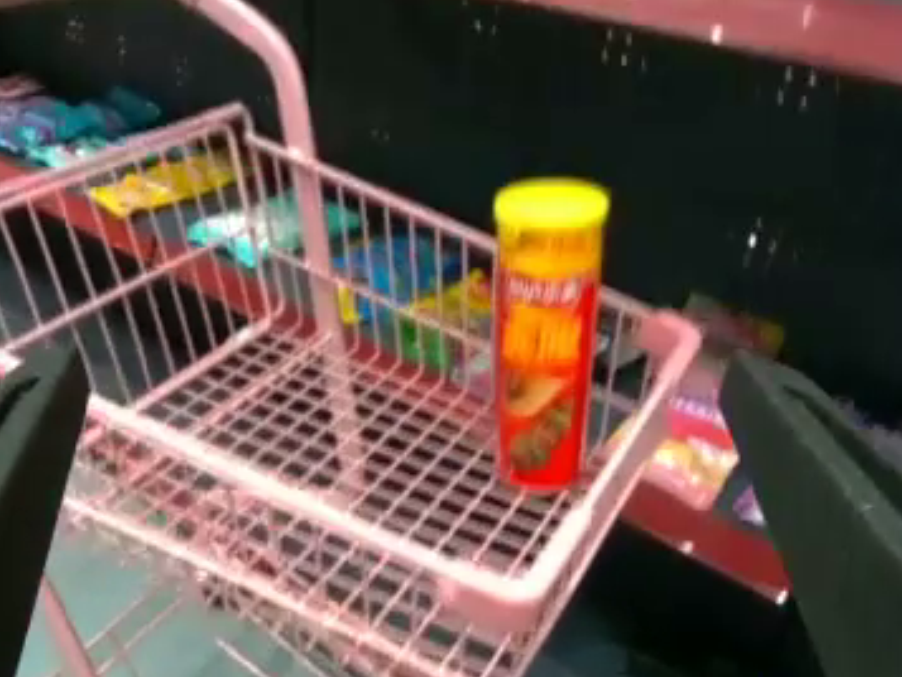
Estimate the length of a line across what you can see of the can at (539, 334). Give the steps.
Real span ≈ 6.1 cm
Opposite edges: (496, 334), (595, 334)
Apparent span = 595 - 496 = 99 px
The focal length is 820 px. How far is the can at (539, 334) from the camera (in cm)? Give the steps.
Depth = focal length * real span / apparent span = 820 * 6.1 / 99 = 50.5 cm
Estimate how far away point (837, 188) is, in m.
0.807
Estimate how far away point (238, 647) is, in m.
1.126
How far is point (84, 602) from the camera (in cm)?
117.8
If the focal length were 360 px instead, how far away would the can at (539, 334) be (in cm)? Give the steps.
Depth = focal length * real span / apparent span = 360 * 6.1 / 99 = 22.2 cm
